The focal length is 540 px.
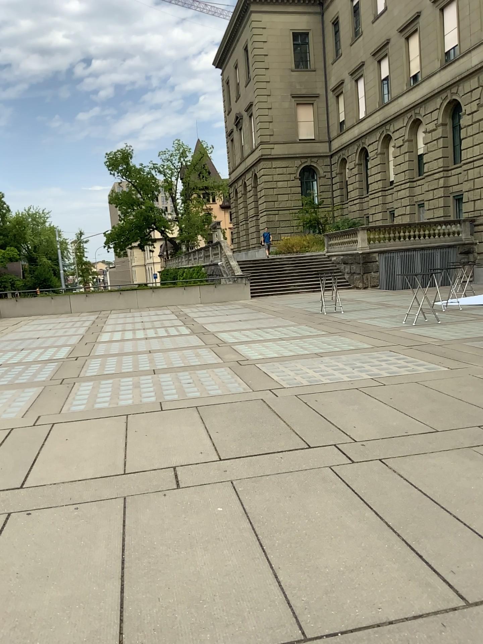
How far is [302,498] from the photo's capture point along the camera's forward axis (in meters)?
3.45

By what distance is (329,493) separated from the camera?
350cm

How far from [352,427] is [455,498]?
58.6 inches

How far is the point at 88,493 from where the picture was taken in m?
3.73

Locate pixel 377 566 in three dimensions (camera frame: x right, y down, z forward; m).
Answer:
(0.66, 1.21, 2.64)

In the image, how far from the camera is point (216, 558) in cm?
280

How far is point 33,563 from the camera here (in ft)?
9.39

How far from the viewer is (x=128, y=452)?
14.6ft

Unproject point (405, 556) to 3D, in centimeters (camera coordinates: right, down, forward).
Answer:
(82, 120, 271)

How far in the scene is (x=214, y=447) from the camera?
445cm

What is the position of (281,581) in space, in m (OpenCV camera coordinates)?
(0.19, 1.25, 2.57)

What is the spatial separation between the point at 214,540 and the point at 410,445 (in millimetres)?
1998

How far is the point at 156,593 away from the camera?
8.30ft

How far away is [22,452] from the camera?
4.56 metres
